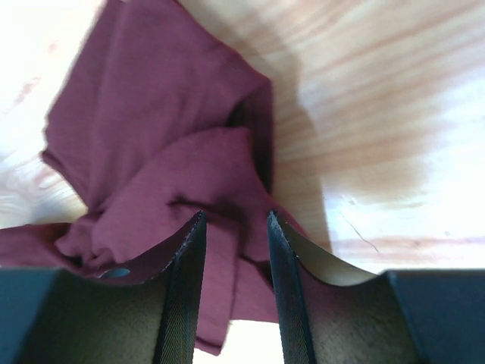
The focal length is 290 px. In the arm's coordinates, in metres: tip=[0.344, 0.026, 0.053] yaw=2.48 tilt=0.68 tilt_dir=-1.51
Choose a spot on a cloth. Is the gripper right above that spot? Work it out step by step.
Cloth: pixel (159, 132)
Going straight down, the gripper lands at: (254, 205)
Offset right in the picture ≈ -0.071 m
Offset up in the picture ≈ 0.035 m
Picture right, in the arm's axes = (cos(yaw), sin(yaw)) = (cos(2.48), sin(2.48)) = (-0.789, 0.614)
Picture up, in the arm's axes = (-sin(yaw), cos(yaw)) = (-0.614, -0.789)
Move = offset right * picture right + offset up * picture up = -0.071 * (-0.789, 0.614) + 0.035 * (-0.614, -0.789) = (0.035, -0.071) m
New position = tip + move = (0.344, 0.026) + (0.035, -0.071) = (0.379, -0.045) m
Length of the move = sqrt(0.035^2 + (-0.071)^2) = 0.079 m
Lined up (within 0.02 m)? 0.079 >= 0.02, so no
